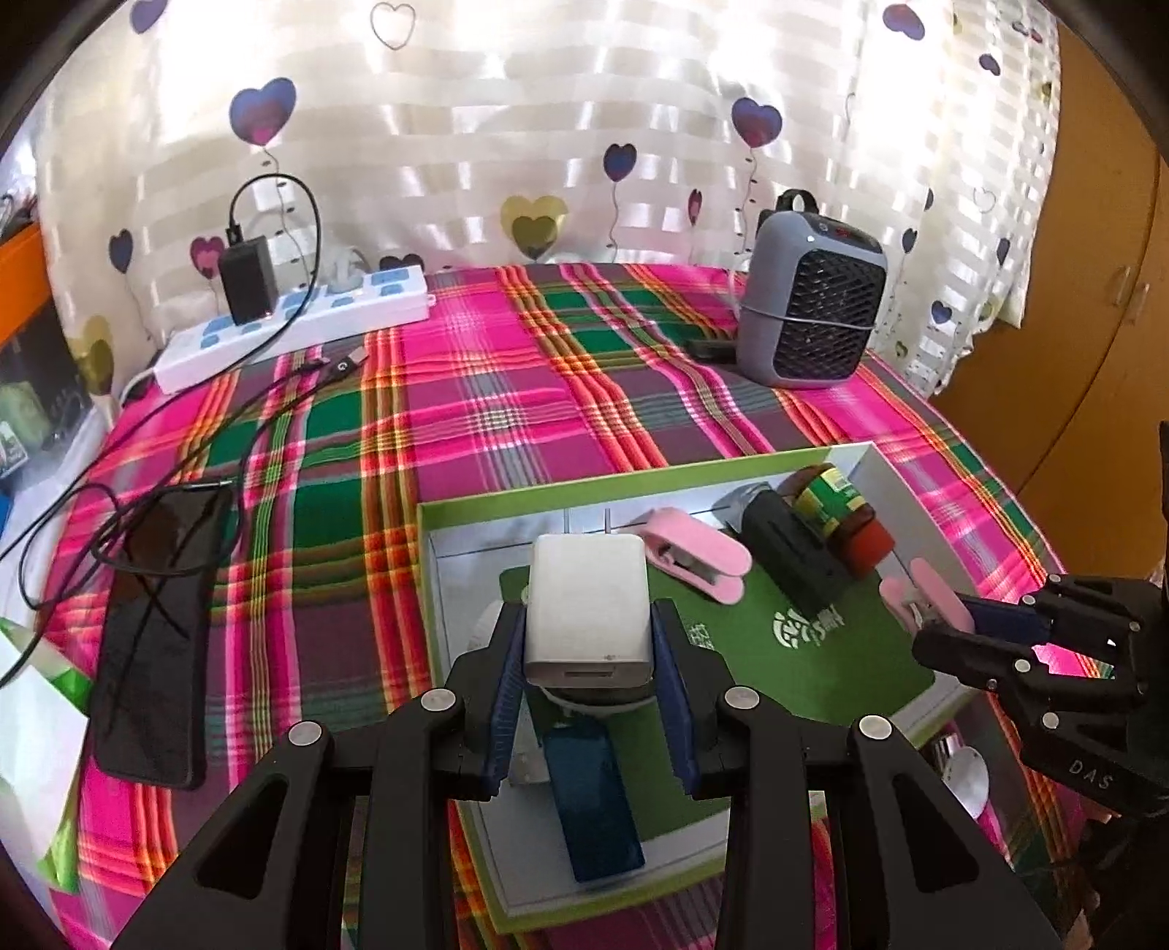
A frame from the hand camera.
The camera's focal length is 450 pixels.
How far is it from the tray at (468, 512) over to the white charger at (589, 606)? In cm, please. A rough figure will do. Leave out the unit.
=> 8
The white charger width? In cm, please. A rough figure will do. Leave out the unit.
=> 3
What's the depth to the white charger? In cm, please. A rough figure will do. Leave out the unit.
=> 11
